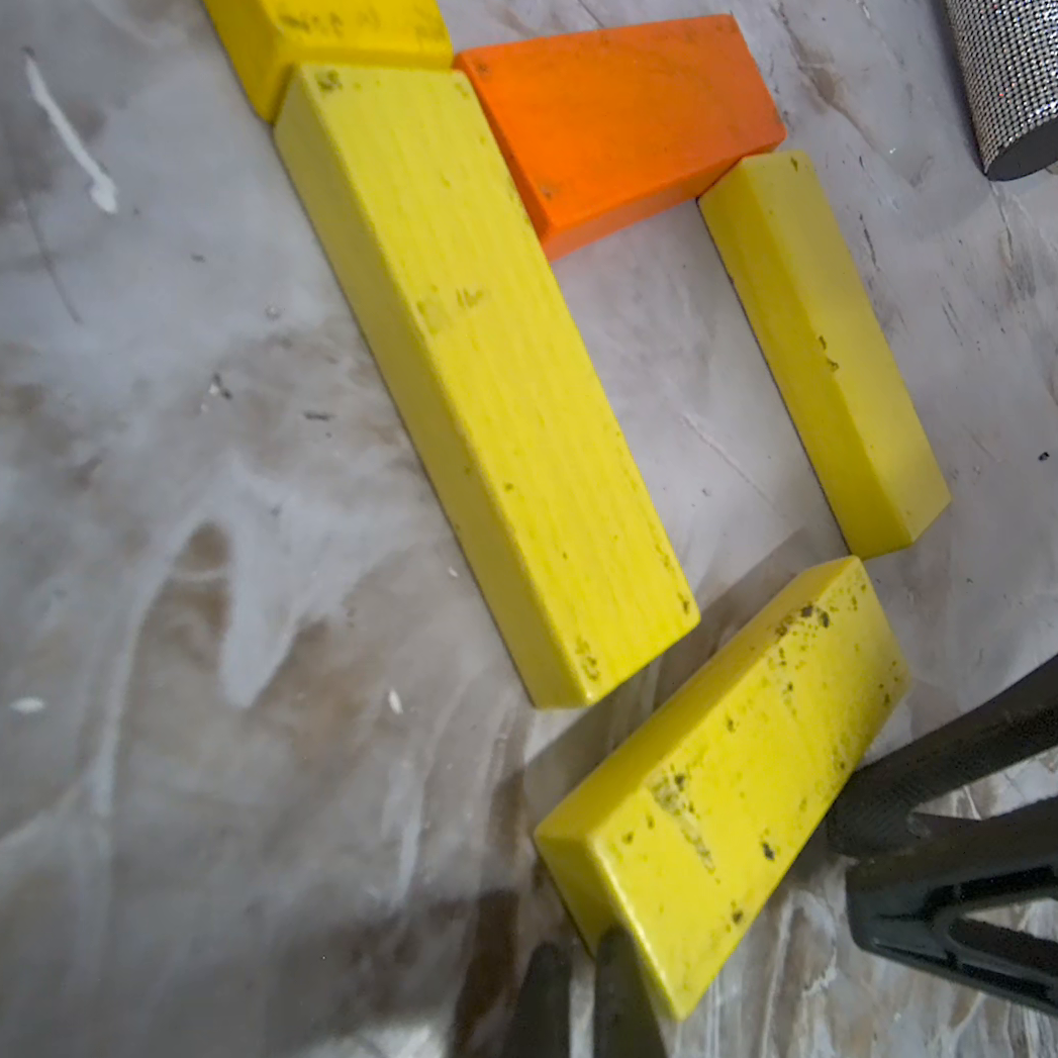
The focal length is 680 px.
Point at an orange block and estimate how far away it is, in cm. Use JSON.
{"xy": [626, 116], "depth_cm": 12.4}
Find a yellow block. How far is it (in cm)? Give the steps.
Pixel: (767, 212)
Endpoints: (744, 160), (911, 541)
Span in pixels = sqrt((911 - 744)**2 + (541 - 160)**2) = 416 px
Real span ~ 8.7 cm
Depth = focal length * real span / span in pixels = 680 * 8.7 / 416 = 14.2 cm
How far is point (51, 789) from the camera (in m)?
0.070
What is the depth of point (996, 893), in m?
0.107
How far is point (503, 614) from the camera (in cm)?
10.1
